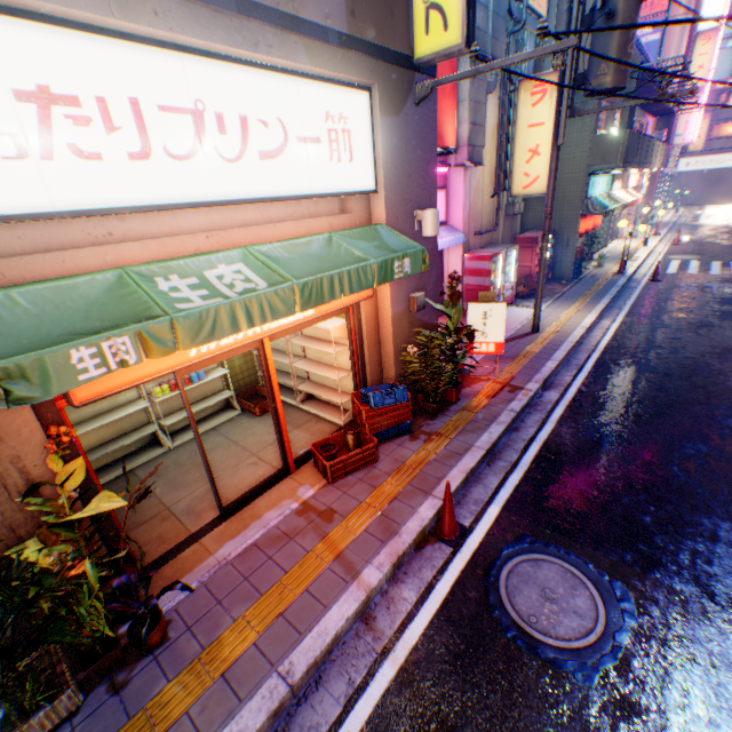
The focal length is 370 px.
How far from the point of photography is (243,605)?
4.03 metres

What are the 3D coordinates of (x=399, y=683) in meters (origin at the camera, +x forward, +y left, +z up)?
(3.44, -0.32, -2.98)

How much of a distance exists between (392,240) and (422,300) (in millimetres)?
1563

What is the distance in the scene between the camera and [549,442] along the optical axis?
254 inches

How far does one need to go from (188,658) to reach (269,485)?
7.75ft

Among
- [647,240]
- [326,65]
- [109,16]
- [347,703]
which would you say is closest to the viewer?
[109,16]

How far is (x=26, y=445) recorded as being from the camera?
3.24 metres

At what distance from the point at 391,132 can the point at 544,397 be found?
231 inches

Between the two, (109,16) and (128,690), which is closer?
(109,16)

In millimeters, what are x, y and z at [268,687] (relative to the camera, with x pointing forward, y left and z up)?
(3318, 887, -2919)

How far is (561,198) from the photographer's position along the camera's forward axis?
15.2 m

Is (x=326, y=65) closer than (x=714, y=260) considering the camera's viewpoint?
Yes

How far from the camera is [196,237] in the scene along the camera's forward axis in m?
3.96

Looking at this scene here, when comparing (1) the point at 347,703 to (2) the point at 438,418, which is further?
(2) the point at 438,418

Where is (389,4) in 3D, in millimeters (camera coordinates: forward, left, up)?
(4965, -318, 4911)

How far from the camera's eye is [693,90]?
687 centimetres

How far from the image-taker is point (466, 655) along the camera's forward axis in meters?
3.60

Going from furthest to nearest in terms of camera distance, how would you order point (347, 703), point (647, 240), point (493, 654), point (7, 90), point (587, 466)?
1. point (647, 240)
2. point (587, 466)
3. point (493, 654)
4. point (347, 703)
5. point (7, 90)

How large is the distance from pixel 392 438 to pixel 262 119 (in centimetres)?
504

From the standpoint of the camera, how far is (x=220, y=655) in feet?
11.8

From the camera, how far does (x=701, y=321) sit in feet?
35.8

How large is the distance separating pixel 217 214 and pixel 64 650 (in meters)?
4.79

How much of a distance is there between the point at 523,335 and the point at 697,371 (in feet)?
12.7
